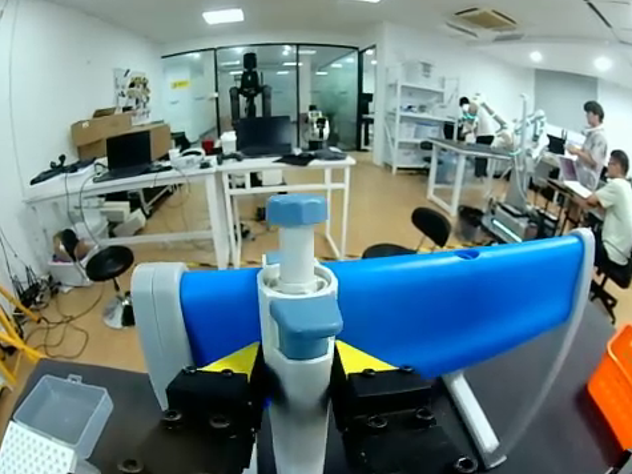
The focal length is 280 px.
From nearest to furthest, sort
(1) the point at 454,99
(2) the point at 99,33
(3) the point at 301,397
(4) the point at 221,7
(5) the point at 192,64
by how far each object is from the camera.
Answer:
(3) the point at 301,397 < (2) the point at 99,33 < (4) the point at 221,7 < (1) the point at 454,99 < (5) the point at 192,64

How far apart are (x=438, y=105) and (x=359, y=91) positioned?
1.72 meters

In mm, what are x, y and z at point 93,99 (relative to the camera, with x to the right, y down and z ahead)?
(-2582, -1654, 2262)

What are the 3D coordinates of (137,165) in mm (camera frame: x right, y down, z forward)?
(-1164, -475, 1551)

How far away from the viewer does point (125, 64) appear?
9.396ft

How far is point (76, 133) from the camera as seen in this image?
1.92 m

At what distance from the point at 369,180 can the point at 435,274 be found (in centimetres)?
390.1

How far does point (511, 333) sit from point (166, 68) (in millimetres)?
6171

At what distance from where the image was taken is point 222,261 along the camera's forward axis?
1.78 m

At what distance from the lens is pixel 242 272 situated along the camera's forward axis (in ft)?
0.37

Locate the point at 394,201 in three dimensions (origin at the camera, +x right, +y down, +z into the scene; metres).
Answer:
(0.908, -0.404, 3.163)

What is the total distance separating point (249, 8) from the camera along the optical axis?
10.230ft

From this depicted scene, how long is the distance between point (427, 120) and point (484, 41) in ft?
6.14

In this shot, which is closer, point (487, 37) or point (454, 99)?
point (487, 37)

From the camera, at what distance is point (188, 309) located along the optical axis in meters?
0.10

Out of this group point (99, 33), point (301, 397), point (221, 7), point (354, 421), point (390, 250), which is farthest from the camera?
point (221, 7)

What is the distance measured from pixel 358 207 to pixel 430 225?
5.415 ft

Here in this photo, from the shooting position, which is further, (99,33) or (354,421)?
(99,33)

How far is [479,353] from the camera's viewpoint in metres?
0.13

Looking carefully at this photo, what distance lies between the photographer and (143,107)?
3613 mm

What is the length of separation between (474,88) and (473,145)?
2309 millimetres

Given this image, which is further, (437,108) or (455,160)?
(437,108)

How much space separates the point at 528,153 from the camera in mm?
2156
